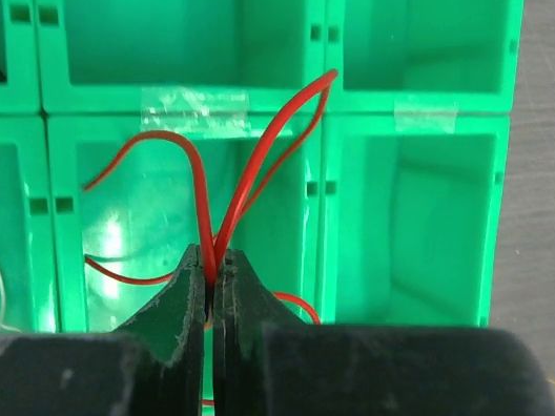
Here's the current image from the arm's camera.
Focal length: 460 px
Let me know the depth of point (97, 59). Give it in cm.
23.4cm.
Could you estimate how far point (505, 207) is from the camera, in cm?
39.6cm.
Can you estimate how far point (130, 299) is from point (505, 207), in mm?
308mm.
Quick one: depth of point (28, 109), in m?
0.158m.
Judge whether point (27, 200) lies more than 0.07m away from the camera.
Yep.
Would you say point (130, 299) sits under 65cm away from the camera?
Yep.
